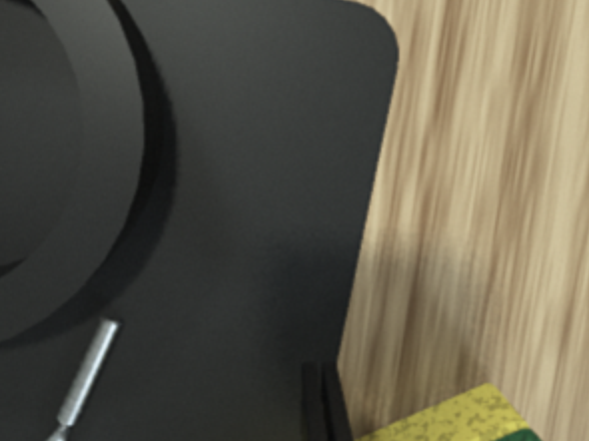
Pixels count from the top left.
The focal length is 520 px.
Prompt: Estimate how far from the lens the surface at <76, 410> is.
Response: 0.139 meters

Prompt: What distance is the surface at <84, 312> from the camera at?
Response: 0.138 meters

Prompt: In this picture, how far from the camera is the surface at <330, 264>?
Response: 0.141 meters

Prompt: If I drew a straight line from the surface at <520, 266> to the surface at <76, 410>, how long would it be?
Response: 0.123 meters

Prompt: Estimate how far the surface at <76, 404> lies from the surface at <488, 364> in the physical scene.
Response: 0.110 meters

Prompt: Quick one: depth of the surface at <488, 364>?
Response: 0.151 meters

Prompt: Tell me how far into the scene the surface at <76, 404> sits, measured from the camera.
Response: 0.138 meters

